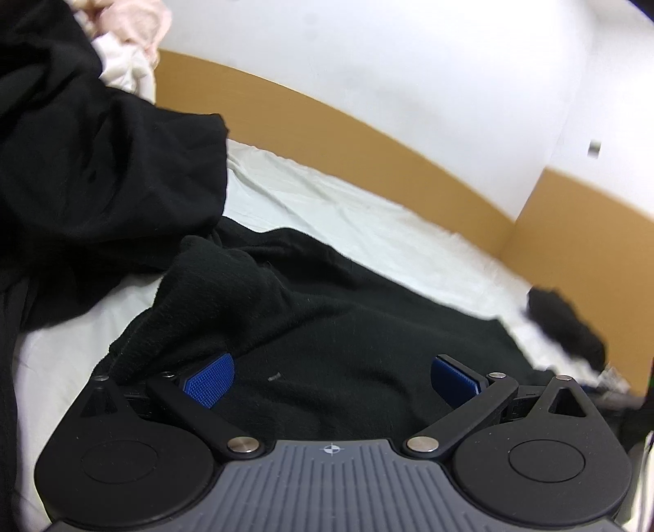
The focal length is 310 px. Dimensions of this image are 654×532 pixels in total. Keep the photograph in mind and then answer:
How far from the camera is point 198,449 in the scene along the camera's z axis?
5.4 cm

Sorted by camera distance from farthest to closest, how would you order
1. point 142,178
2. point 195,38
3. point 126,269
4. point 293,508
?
1. point 195,38
2. point 126,269
3. point 142,178
4. point 293,508

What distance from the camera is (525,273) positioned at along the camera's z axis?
1.159 metres

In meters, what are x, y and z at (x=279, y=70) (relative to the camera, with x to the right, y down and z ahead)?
(-0.179, -0.703, 0.839)

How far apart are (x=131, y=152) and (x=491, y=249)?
1479mm

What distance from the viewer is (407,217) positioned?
106.1cm

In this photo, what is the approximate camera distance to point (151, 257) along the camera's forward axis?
7.69 inches

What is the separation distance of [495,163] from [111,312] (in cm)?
138.9

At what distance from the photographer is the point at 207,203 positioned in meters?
0.232

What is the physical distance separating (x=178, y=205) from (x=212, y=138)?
3.90 inches

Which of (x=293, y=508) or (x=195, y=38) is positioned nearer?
(x=293, y=508)

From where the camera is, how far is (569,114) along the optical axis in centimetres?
102.3

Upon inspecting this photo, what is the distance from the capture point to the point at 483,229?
49.69 inches

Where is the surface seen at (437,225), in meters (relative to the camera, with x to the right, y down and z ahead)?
(0.439, -0.224, 1.207)

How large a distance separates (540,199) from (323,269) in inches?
53.05

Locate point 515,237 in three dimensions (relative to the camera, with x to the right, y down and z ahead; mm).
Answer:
(873, -195, 1254)

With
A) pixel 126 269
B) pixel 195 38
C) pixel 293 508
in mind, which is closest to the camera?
pixel 293 508

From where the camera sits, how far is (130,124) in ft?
0.517

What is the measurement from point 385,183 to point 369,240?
0.602 m

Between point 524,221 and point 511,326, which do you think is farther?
point 524,221

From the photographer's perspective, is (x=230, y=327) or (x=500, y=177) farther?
(x=500, y=177)

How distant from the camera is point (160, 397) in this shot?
76 mm

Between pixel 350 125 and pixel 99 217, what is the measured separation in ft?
3.240
